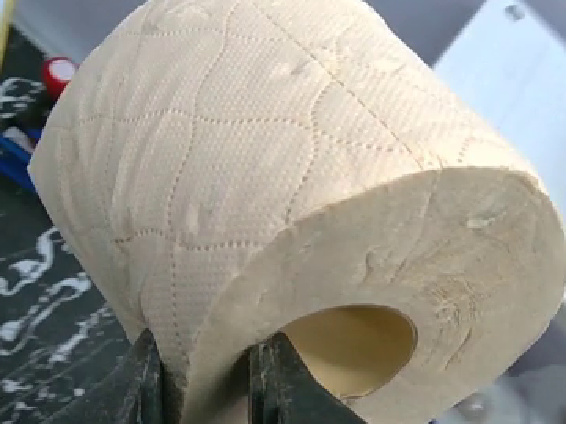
- Please tell me whether the spot at pixel 378,321 or the spot at pixel 417,25 is farther from the camera.
- the spot at pixel 417,25
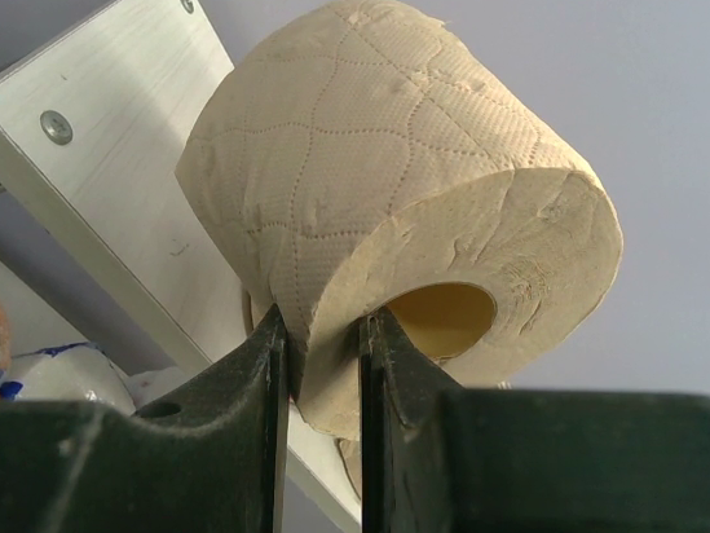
- Please tell me whether the spot at pixel 208,357 or the spot at pixel 180,382 is farther from the camera.
- the spot at pixel 180,382
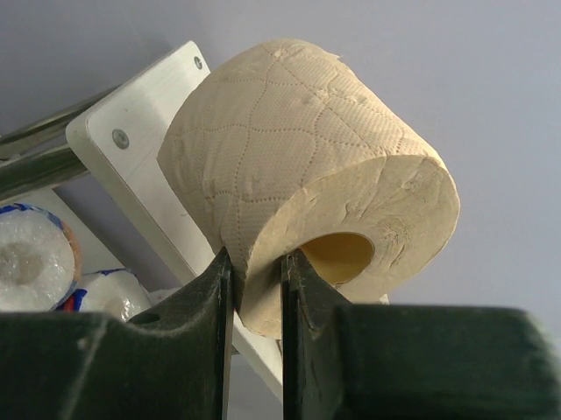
- Please tell me whether the spot at pixel 294,47 or the spot at pixel 515,217 is farther from the camera.
- the spot at pixel 515,217
